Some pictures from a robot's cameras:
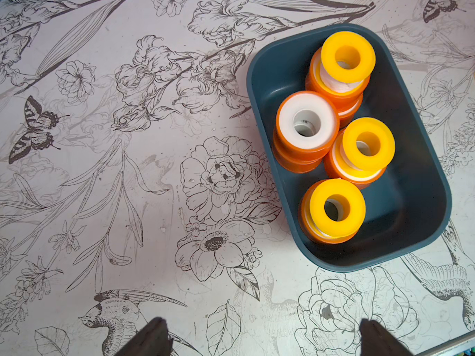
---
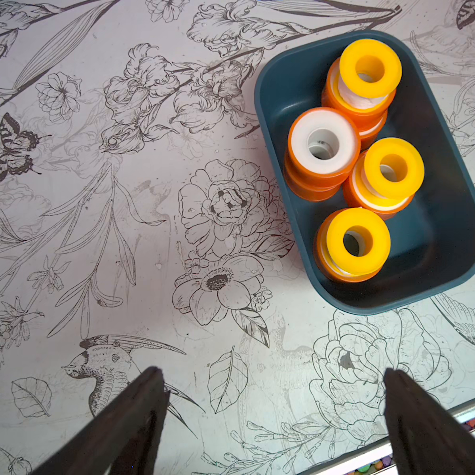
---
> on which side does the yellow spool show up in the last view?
Right
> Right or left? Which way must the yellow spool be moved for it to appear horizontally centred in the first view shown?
Left
